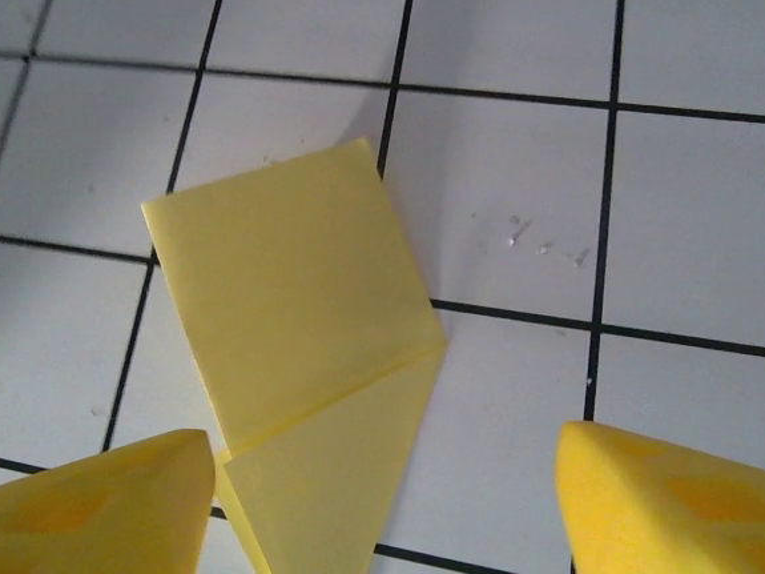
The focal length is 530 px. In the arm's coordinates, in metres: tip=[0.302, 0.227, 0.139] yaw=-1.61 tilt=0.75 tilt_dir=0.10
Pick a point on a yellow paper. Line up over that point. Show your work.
Yellow paper: pixel (314, 334)
Spot straight below the gripper: (421, 427)
Error right in the picture ≈ -0.040 m
Error up in the picture ≈ 0.036 m
Picture right, in the arm's axes = (cos(yaw), sin(yaw)) = (cos(-1.61), sin(-1.61)) = (-0.039, -0.999)
Picture up, in the arm's axes = (-sin(yaw), cos(yaw)) = (0.999, -0.039)
Move = error right × picture right + error up × picture up = -0.040 × (-0.039, -0.999) + 0.036 × (0.999, -0.039) = (0.038, 0.039) m
Goal = tip + move = (0.302, 0.227) + (0.038, 0.039) = (0.340, 0.266) m
Distance to move = √(0.038² + 0.039²) = 0.054 m
Lined up to begin with (within 0.02 m)? 0.054 ≥ 0.02, so no
